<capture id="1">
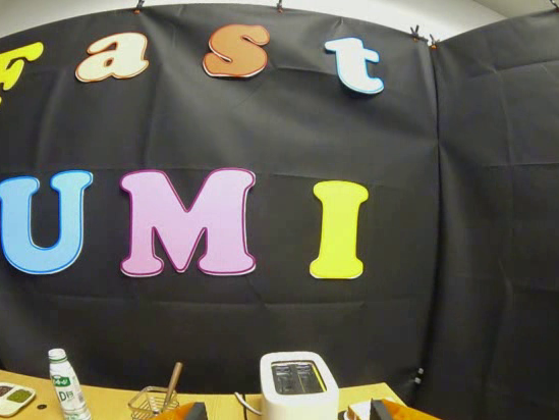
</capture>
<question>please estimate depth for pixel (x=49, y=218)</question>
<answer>80.0 cm</answer>
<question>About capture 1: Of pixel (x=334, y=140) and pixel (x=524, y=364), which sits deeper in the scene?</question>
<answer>pixel (x=334, y=140)</answer>
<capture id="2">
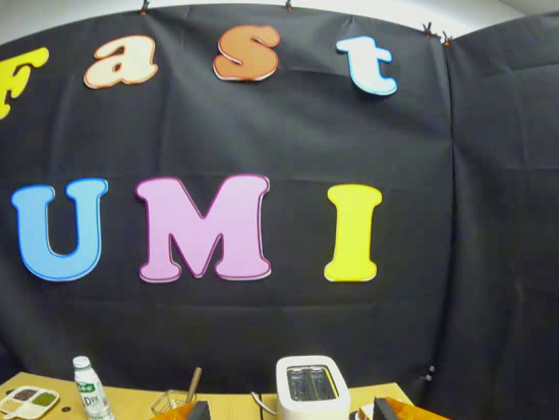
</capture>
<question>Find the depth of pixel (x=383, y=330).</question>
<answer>94.0 cm</answer>
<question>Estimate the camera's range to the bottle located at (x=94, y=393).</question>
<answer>51.7 cm</answer>
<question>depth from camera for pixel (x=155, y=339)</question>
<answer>86.0 cm</answer>
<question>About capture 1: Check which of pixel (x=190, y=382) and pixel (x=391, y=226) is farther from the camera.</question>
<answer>pixel (x=391, y=226)</answer>
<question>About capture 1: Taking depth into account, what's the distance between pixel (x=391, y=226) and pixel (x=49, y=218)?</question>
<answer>105.6 cm</answer>
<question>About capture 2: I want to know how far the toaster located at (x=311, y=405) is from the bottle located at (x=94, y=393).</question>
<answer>47.4 cm</answer>
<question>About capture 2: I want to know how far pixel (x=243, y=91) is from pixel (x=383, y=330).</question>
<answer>97.0 cm</answer>
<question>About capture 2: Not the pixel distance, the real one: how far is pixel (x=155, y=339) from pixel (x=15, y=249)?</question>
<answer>58.5 cm</answer>
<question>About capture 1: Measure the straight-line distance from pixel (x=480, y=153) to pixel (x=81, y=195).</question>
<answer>123.1 cm</answer>
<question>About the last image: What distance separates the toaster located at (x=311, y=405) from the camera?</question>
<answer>44.1 cm</answer>
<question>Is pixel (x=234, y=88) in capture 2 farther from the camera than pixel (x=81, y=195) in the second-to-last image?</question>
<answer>yes</answer>
